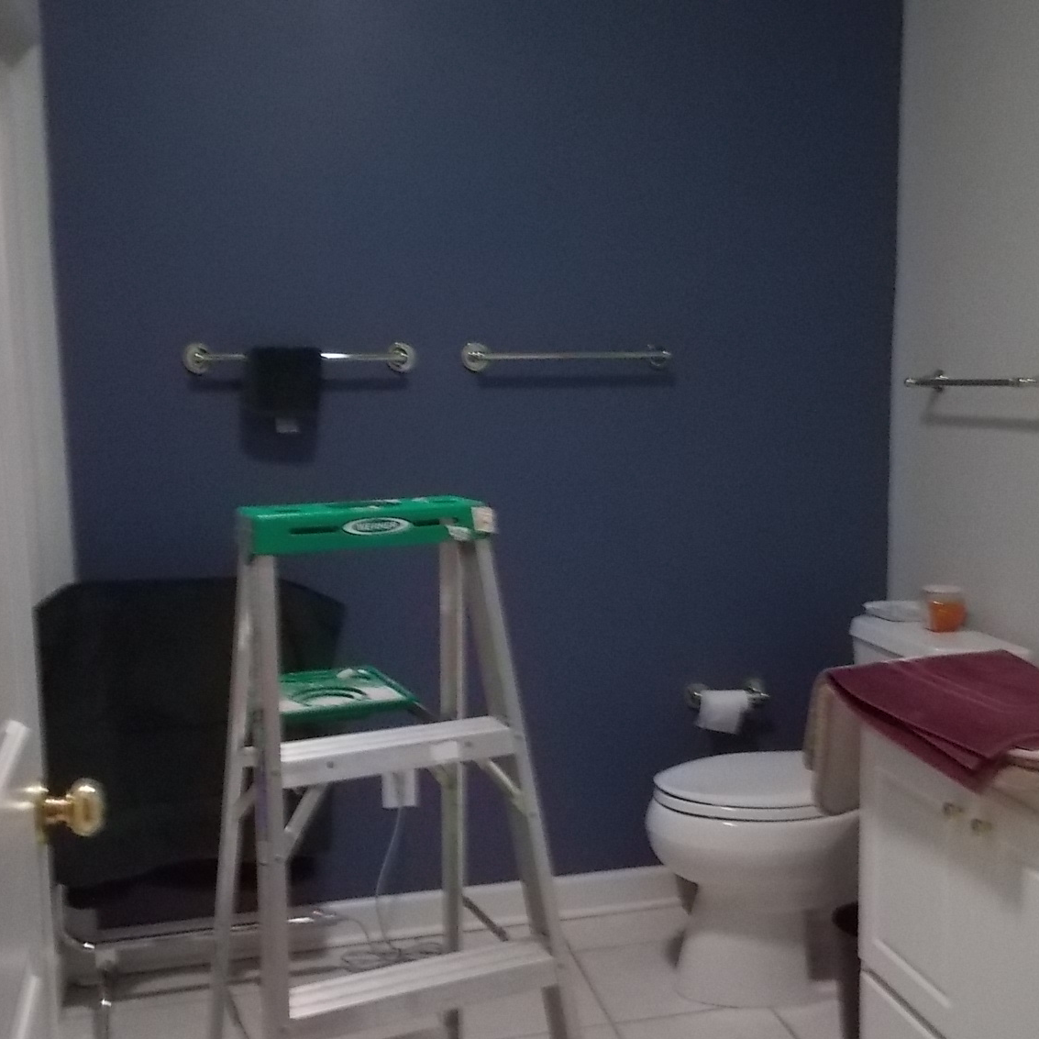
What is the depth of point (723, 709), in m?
3.001
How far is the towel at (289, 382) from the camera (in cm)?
269.2
